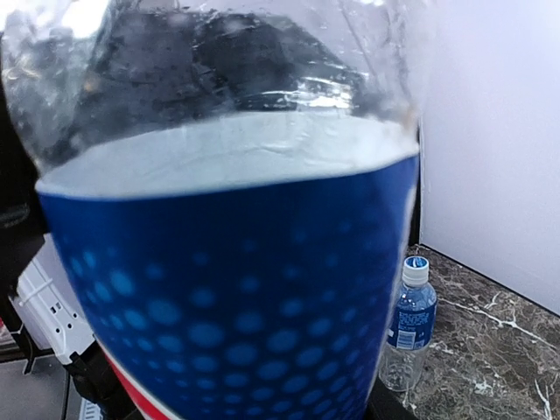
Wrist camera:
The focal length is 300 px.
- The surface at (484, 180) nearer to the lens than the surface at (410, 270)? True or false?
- False.
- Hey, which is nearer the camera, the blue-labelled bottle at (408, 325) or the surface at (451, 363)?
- The blue-labelled bottle at (408, 325).
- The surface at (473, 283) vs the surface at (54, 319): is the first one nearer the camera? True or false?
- False.
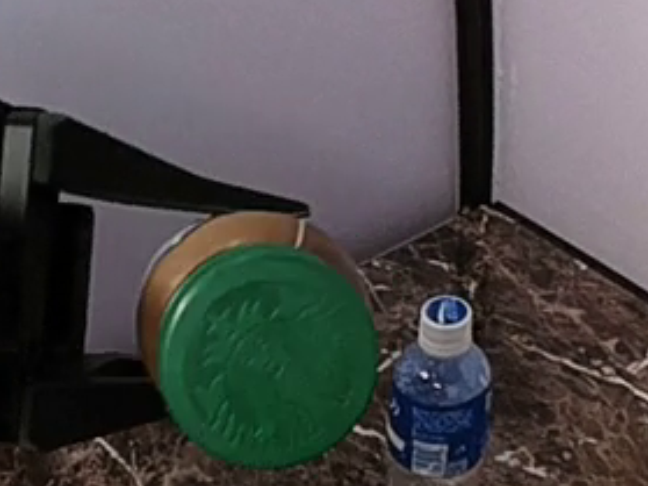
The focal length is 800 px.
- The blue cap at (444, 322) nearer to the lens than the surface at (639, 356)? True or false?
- True.
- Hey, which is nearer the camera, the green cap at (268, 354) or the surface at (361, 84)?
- The green cap at (268, 354).
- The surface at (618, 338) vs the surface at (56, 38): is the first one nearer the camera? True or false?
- False.
